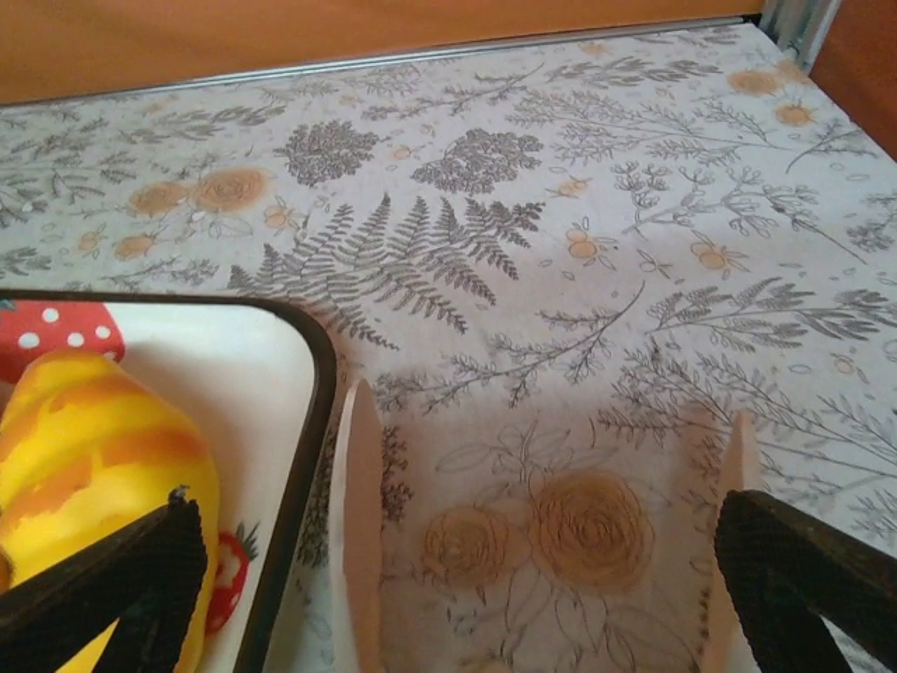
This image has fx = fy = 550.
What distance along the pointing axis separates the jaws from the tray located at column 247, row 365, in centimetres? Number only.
11.6

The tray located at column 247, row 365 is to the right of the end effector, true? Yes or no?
No.

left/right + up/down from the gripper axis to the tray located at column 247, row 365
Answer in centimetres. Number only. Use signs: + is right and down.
[-8.3, 3.3]

